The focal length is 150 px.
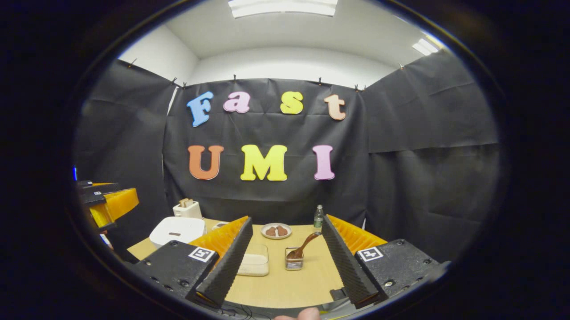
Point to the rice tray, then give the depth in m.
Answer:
(254,264), 0.466 m

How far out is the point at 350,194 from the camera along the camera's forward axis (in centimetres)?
113.4

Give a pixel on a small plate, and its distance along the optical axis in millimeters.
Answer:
(276,231), 845 millimeters

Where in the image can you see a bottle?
[318,218]

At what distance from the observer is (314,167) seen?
1147mm

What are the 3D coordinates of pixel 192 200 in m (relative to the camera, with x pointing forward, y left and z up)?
(0.846, 0.682, -0.309)

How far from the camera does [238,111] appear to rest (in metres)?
1.125

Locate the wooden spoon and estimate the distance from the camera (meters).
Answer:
(305,245), 0.509 meters

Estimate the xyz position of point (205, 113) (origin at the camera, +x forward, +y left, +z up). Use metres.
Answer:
(1.045, 0.701, 0.493)

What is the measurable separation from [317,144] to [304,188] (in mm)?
429

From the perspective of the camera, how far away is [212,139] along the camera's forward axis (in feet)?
3.474

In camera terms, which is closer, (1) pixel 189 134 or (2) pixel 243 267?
(2) pixel 243 267

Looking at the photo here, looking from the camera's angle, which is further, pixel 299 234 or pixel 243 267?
pixel 299 234

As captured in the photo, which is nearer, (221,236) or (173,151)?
(221,236)

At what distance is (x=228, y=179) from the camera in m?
1.061

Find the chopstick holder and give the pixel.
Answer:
(294, 260)

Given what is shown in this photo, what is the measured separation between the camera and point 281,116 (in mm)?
1199

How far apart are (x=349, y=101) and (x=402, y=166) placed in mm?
932

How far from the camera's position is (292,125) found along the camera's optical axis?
1.202 meters

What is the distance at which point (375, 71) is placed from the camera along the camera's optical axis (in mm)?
1422

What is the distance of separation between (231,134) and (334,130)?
891 mm

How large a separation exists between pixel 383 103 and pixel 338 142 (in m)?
0.630
